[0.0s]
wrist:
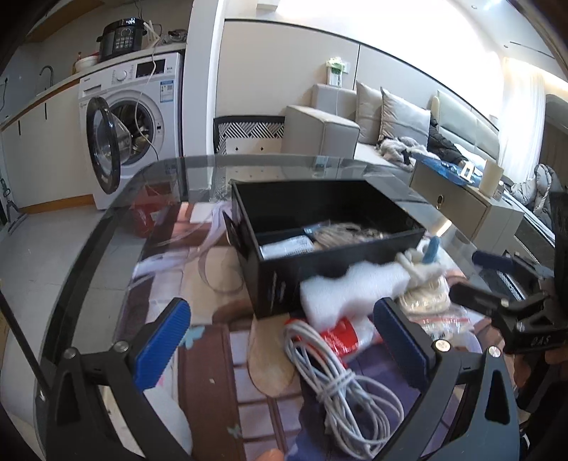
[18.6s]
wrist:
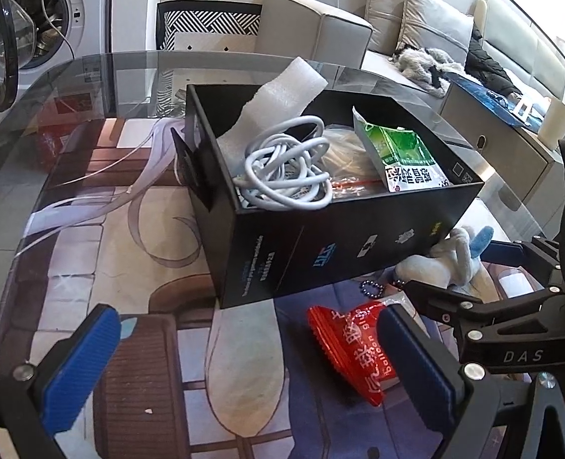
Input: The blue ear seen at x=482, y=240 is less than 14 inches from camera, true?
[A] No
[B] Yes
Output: [B] Yes
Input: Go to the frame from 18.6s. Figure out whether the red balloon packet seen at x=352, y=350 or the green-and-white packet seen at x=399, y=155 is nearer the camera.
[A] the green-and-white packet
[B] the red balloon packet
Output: [B] the red balloon packet
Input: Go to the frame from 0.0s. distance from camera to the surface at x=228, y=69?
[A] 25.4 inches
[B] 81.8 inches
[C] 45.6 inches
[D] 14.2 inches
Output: [C] 45.6 inches
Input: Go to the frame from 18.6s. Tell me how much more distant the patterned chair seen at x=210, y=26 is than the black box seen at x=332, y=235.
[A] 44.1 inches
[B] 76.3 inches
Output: [A] 44.1 inches
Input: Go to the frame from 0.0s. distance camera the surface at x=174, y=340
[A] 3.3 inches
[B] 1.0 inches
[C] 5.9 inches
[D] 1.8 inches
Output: [A] 3.3 inches
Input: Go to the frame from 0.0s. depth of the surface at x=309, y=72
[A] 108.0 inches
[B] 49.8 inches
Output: [B] 49.8 inches
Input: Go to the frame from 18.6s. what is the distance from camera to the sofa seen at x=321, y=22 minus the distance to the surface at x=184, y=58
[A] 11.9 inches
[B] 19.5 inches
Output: [A] 11.9 inches
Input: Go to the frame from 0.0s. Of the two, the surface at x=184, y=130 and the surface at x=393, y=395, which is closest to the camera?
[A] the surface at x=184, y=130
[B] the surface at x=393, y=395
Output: [B] the surface at x=393, y=395
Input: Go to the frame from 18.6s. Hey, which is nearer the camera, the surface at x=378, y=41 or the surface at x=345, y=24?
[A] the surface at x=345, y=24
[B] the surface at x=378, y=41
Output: [A] the surface at x=345, y=24
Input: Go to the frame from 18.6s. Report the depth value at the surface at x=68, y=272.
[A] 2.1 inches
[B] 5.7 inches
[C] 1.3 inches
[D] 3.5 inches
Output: [B] 5.7 inches
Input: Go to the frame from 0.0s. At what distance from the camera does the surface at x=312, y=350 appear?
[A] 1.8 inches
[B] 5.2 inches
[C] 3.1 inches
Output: [B] 5.2 inches
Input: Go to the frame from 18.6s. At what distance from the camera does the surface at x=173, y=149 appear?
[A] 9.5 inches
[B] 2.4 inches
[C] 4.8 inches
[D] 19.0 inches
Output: [A] 9.5 inches
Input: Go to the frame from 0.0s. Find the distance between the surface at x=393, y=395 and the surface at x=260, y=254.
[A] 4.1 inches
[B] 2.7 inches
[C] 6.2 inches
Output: [C] 6.2 inches
